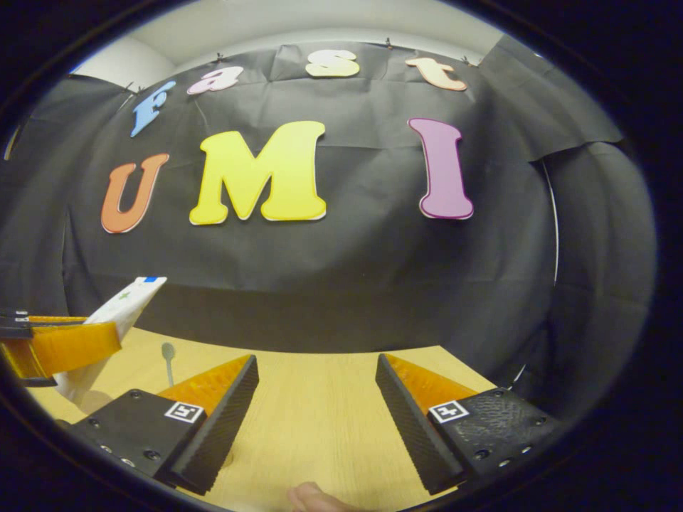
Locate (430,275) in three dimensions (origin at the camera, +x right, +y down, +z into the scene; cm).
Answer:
(19.6, 4.4, 49.1)

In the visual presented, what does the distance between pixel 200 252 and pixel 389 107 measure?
642 millimetres

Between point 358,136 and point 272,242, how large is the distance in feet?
1.155

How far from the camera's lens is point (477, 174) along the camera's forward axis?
0.503m

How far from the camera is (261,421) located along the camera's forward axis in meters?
0.225

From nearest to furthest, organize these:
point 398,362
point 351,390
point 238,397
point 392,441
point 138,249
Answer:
point 238,397 → point 398,362 → point 392,441 → point 351,390 → point 138,249

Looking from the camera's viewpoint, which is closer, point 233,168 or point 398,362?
point 398,362

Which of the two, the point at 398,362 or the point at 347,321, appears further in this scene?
the point at 347,321

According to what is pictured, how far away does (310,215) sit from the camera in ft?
1.580

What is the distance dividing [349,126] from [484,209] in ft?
1.305

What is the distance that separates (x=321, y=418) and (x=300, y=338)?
243mm

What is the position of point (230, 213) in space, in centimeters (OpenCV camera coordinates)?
(-24.4, -11.4, 47.9)

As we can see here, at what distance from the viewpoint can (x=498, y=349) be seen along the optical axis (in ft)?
1.651

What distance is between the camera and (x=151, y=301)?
458 millimetres

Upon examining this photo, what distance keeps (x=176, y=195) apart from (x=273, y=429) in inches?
24.27

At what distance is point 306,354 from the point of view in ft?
1.555

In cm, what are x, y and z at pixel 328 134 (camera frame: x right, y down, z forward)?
(-2.1, -33.7, 49.9)

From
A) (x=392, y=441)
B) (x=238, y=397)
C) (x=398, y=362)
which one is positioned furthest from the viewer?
(x=392, y=441)

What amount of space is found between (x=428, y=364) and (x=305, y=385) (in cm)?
25.7

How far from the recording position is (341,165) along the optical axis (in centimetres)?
49.3

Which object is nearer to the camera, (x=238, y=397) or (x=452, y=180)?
(x=238, y=397)

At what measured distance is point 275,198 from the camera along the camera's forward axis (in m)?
0.483

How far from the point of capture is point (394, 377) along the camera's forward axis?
0.349 feet
